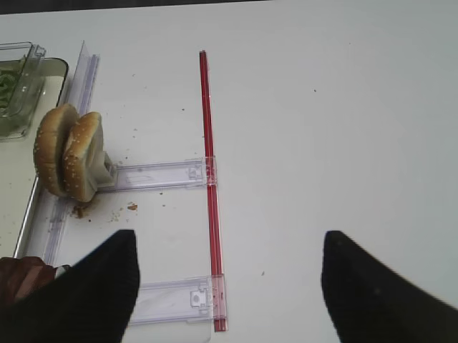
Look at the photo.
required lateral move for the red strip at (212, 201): Left
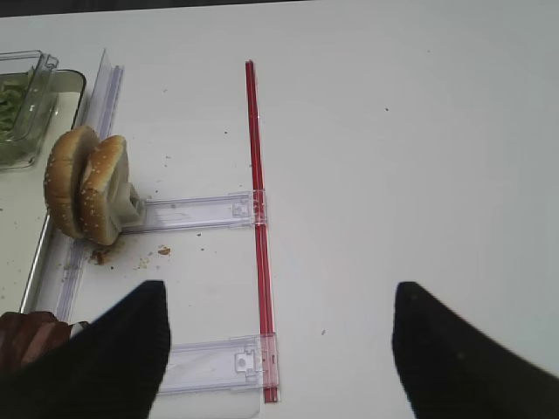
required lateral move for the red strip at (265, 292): Left
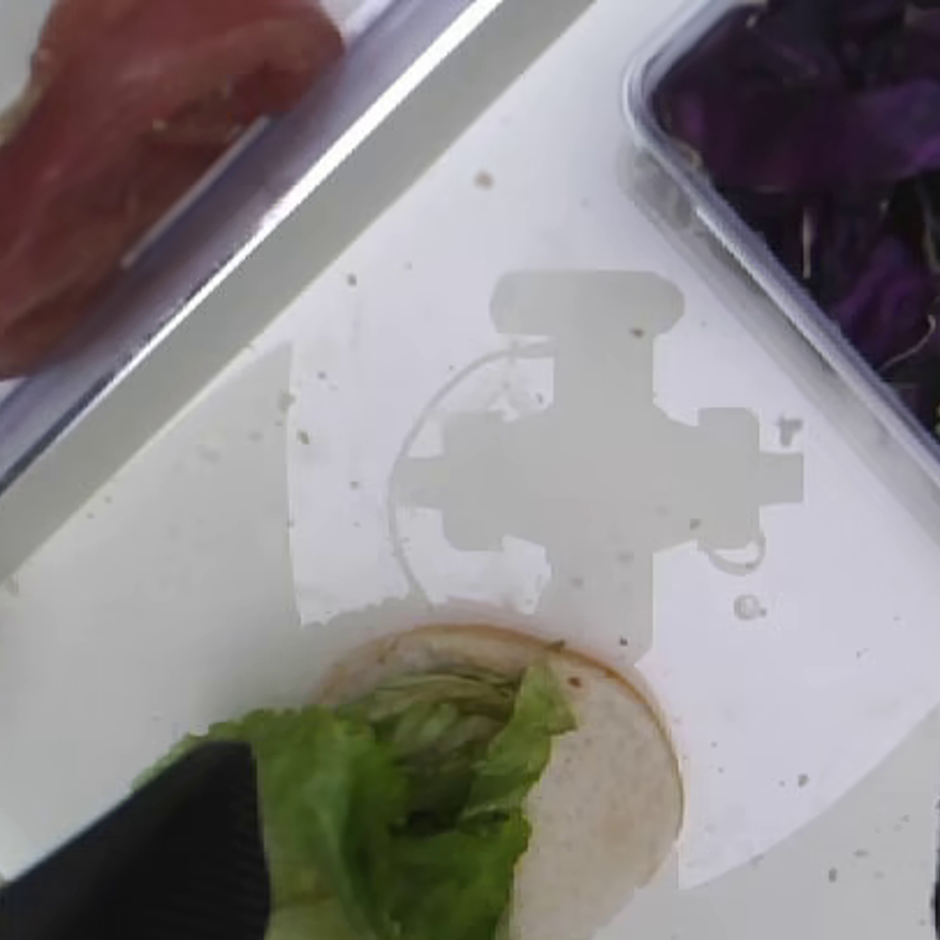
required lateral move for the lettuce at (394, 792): Left
